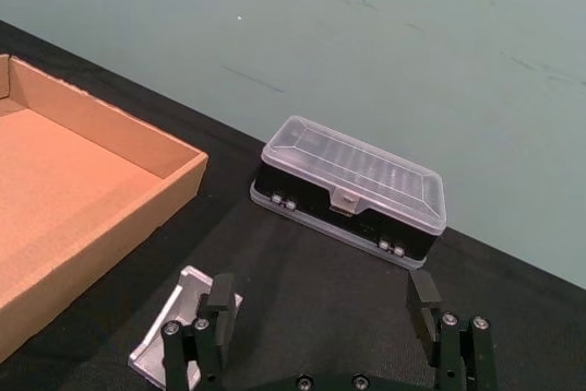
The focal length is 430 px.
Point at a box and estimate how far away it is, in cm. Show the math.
Pixel: (332, 182)
Opposite edges: (261, 152), (443, 230)
Size in the image = √((443 − 261)² + (230 − 152)²) = 198 px
Physical size ≈ 15.1 cm
Depth = focal length × physical size / size in the image = 430 × 15.1 / 198 = 32.8 cm
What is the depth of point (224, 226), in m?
0.324
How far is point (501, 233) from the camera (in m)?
0.687
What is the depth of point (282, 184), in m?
0.347
